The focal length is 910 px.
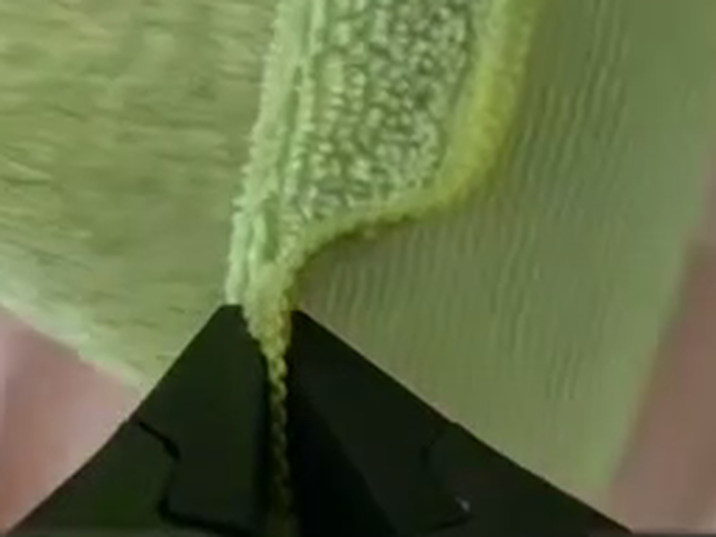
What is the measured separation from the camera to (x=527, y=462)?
156 millimetres

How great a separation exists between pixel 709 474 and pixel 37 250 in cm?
11.6

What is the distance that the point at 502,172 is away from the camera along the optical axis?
5.55 inches

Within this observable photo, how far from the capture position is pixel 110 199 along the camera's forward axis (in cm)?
13.2

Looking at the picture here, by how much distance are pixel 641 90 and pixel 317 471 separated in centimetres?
9.0

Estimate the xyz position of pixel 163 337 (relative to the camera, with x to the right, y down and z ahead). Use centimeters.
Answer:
(-3.0, 1.1, 14.0)

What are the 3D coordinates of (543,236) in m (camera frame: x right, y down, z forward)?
(0.028, -0.005, 0.146)

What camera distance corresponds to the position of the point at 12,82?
0.409 feet

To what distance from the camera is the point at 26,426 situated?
147 mm

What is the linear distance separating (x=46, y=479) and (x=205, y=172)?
6.1 cm

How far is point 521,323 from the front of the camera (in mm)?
149

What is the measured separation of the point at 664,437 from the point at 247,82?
3.58 inches

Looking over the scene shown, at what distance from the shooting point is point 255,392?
0.270 feet

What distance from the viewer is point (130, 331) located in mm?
139

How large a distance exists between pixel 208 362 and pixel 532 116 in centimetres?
7.3

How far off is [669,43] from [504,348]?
0.05m

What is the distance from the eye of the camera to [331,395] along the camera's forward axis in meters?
0.08

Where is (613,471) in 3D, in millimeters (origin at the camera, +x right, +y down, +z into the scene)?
(41, 33, 162)
